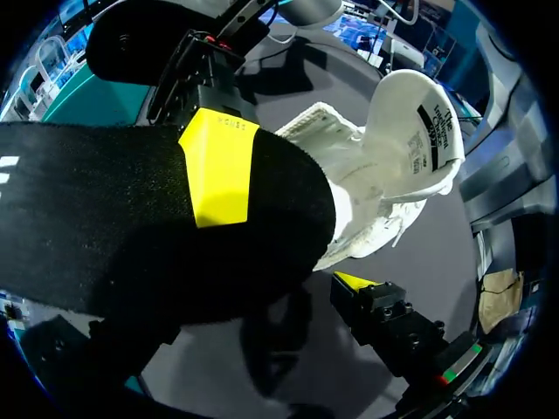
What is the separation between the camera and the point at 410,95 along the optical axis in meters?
0.061

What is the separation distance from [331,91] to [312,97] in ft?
0.176

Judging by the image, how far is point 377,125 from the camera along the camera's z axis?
0.322 feet

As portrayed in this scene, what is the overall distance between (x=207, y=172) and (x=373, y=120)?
0.353 ft

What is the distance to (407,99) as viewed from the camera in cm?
6.4

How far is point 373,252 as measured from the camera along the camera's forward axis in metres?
0.190

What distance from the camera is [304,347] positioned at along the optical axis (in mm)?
153

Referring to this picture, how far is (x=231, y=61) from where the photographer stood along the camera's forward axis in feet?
0.243

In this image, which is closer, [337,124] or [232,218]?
[232,218]

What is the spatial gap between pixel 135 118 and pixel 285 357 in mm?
433

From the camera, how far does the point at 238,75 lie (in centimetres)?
29.3

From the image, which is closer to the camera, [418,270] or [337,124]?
[337,124]

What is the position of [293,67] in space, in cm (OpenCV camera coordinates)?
(4.1, -30.6, 31.3)

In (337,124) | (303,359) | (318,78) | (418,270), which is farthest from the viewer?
(318,78)

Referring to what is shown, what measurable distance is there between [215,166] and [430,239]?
0.963ft

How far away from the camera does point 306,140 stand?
0.119m

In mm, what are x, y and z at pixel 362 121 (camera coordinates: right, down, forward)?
(151, -148, 263)

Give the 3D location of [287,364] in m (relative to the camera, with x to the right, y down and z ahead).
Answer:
(0.015, 0.165, 0.145)

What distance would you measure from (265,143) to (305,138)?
0.188 ft

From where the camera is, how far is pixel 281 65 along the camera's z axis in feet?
1.029

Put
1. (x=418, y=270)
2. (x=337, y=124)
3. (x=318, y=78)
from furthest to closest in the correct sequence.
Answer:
(x=318, y=78)
(x=418, y=270)
(x=337, y=124)

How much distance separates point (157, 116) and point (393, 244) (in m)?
0.257

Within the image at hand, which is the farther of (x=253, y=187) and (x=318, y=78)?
(x=318, y=78)
